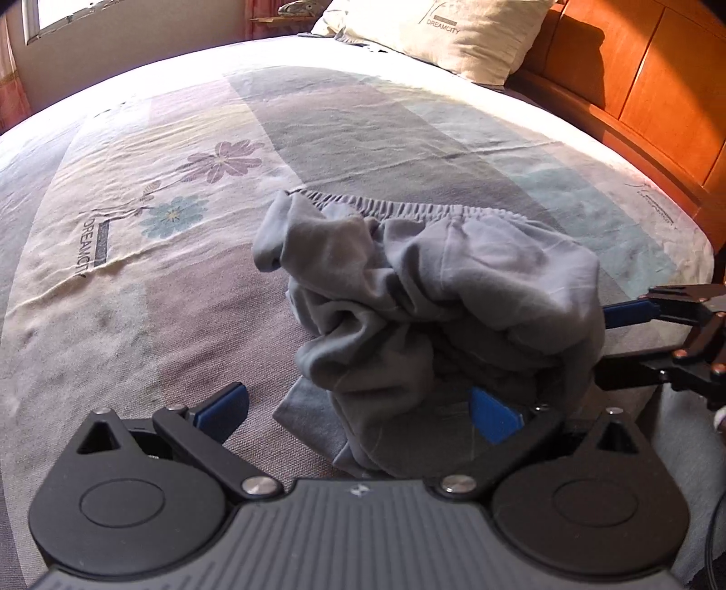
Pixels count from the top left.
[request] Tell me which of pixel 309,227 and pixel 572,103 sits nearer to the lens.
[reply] pixel 309,227
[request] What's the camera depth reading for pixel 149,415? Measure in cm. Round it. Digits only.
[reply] 17
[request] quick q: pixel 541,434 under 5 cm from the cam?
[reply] no
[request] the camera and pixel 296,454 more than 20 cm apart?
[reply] no
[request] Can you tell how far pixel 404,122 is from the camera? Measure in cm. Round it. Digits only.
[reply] 45
